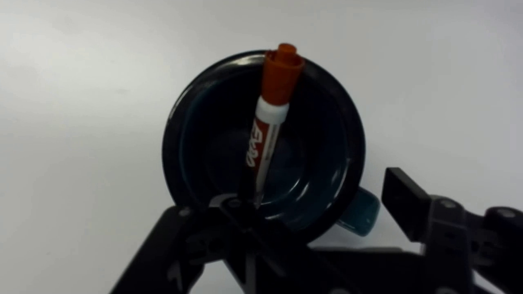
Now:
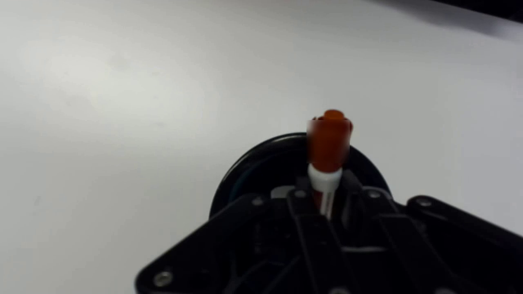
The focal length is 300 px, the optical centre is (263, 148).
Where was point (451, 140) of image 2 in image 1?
[430, 88]
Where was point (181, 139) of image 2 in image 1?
[146, 106]
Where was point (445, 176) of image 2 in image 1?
[425, 124]
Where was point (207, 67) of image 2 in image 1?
[167, 24]
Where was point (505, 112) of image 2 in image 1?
[482, 55]
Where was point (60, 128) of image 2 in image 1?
[6, 103]
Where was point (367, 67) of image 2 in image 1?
[340, 15]
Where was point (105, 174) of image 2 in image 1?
[65, 150]
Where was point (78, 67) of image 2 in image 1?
[18, 33]
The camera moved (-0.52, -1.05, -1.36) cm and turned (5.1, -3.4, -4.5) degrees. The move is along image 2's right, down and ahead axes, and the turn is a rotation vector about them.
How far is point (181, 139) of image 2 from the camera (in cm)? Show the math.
In image 1: (146, 106)
Lens distortion: small
Without the rotation = (146, 106) rotated by (-5.1, 3.4, 4.5) degrees = (170, 125)
Shift in y = 125 - 139 = -14 px
Pixels from centre = 125 - 148 = -23 px
Depth = (focal length × move down - pixels from centre × move ahead) / shift = (300 × (-1.05) - (-23) × (-1.36)) / (-14) = (-315 - 31.28) / (-14) = -346.28 / (-14) = 24.7 cm
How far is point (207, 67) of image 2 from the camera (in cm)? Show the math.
In image 1: (167, 24)
Lens distortion: small
Without the rotation = (167, 24) rotated by (-5.1, 3.4, 4.5) degrees = (197, 50)
Shift in y = 50 - 67 = -17 px
Pixels from centre = 50 - 148 = -98 px
Depth = (focal length × move down - pixels from centre × move ahead) / shift = (300 × (-1.05) - (-98) × (-1.36)) / (-17) = (-315 - 133.28) / (-17) = -448.28 / (-17) = 26.4 cm
